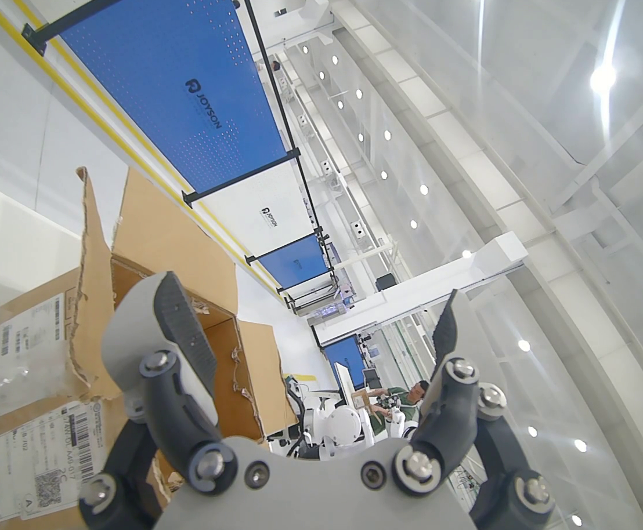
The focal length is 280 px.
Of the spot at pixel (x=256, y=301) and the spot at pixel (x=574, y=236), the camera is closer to the spot at pixel (x=256, y=301).
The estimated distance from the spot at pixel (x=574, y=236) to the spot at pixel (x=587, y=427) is 3.84 m.
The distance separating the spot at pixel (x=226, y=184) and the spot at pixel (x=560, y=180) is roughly 5.84 m.
